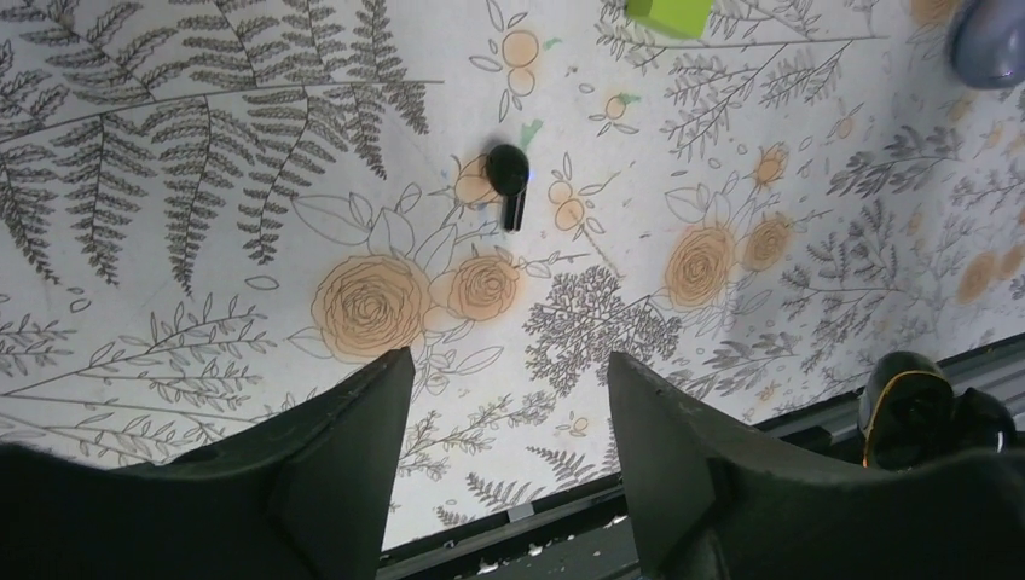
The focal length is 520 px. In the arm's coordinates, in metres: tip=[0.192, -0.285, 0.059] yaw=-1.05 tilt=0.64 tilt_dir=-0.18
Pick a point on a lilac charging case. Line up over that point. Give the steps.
Lilac charging case: at (988, 30)
Where the gripper would land: (450, 299)
Error right in the image: about 0.260 m
Error up in the image: about 0.097 m
Image right, in the arm's axes = (cos(yaw), sin(yaw)) = (cos(-1.05), sin(-1.05)) = (0.498, -0.867)
Image up, in the arm's axes = (-sin(yaw), cos(yaw)) = (0.867, 0.498)
Move = error right * image right + error up * image up = 0.260 * (0.498, -0.867) + 0.097 * (0.867, 0.498) = (0.214, -0.177) m
Goal = tip + move = (0.192, -0.285) + (0.214, -0.177) = (0.406, -0.462) m
Distance to move = sqrt(0.214^2 + (-0.177)^2) = 0.278 m
Lined up already (within 0.02 m)? 0.278 >= 0.02, so no
